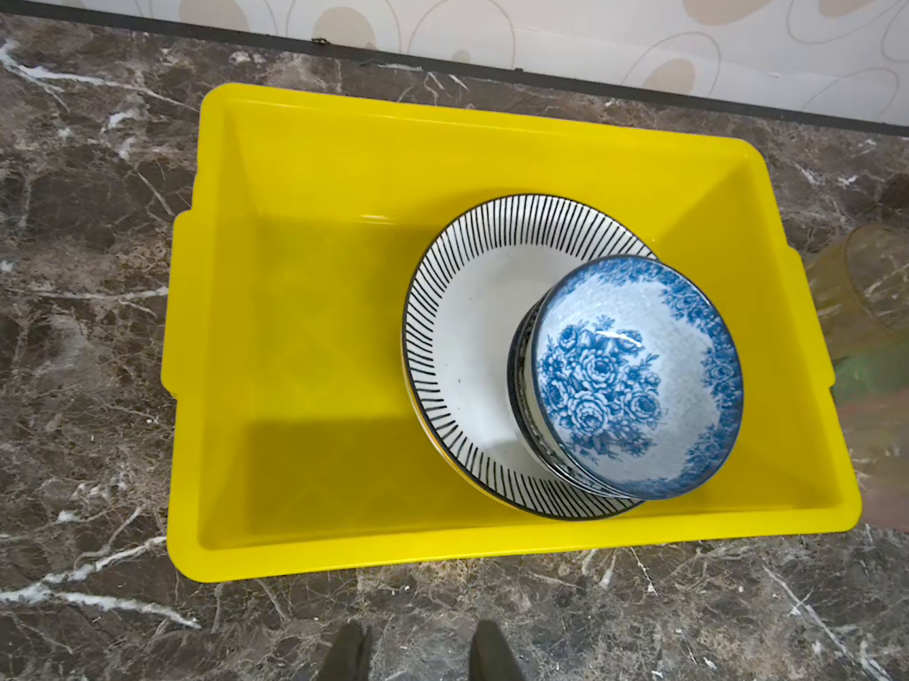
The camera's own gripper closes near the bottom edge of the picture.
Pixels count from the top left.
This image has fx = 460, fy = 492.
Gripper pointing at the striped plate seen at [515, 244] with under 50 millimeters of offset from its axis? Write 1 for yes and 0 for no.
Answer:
0
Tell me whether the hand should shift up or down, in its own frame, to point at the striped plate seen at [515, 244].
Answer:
Up.
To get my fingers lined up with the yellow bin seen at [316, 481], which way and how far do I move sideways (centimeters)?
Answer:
6.2 centimeters left.
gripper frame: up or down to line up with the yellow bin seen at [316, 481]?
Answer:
Down.
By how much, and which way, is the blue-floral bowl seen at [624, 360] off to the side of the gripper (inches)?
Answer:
5.0 inches right.
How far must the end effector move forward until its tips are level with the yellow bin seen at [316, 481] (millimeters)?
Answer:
181 millimeters.
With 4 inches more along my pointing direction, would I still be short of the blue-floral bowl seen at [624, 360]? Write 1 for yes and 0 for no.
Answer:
1
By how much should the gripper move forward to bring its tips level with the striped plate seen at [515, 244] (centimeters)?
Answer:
26.8 centimeters.
